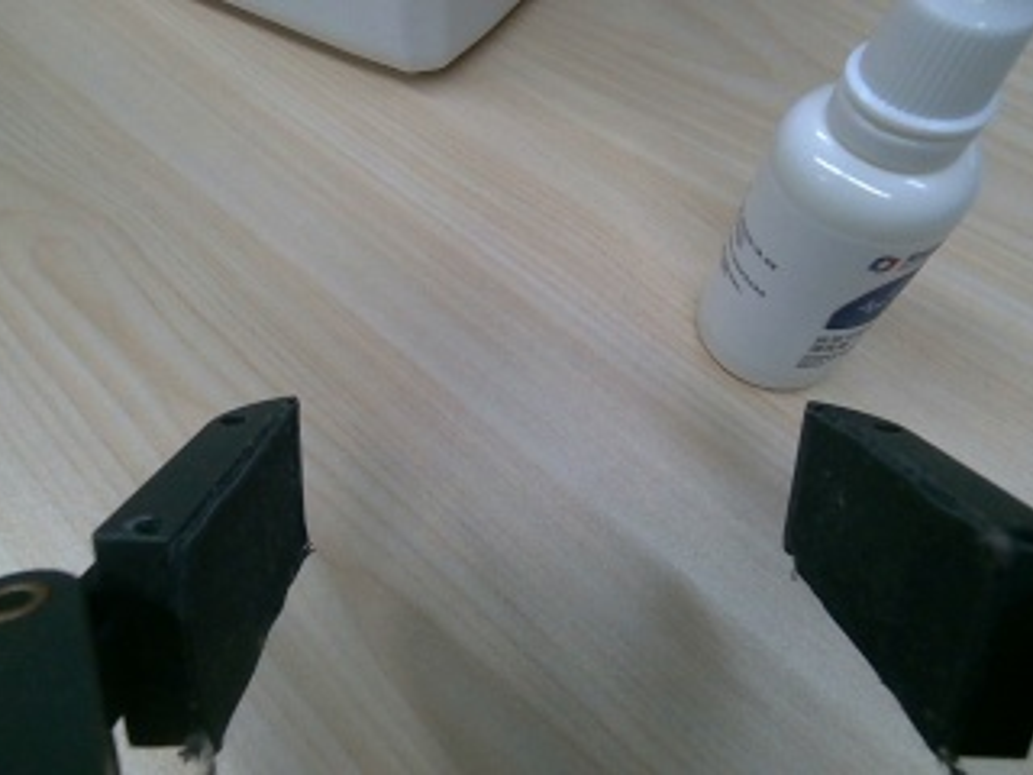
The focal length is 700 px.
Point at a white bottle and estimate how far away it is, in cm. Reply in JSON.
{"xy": [869, 175], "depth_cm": 10.0}
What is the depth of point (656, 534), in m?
0.128
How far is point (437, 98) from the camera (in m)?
0.188
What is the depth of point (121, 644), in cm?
6.2
